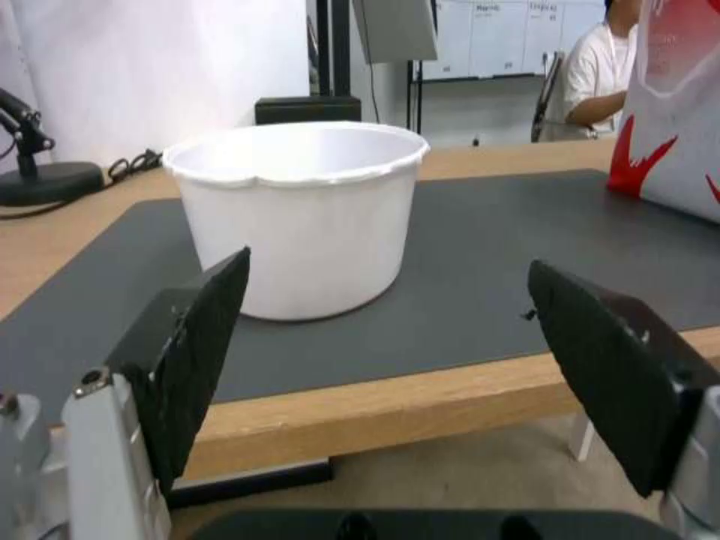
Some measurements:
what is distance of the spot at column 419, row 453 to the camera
Estimated at 1201 millimetres.
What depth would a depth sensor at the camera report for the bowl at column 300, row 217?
250 millimetres or so.
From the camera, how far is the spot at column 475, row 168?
I'd say 683 millimetres.
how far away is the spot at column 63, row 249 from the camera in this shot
Depth: 419 millimetres.
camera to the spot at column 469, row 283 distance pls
The camera is 340 millimetres from the spot at column 469, row 283.
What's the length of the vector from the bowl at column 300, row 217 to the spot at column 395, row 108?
That's roughly 2884 millimetres.
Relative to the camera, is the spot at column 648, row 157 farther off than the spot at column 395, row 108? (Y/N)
N
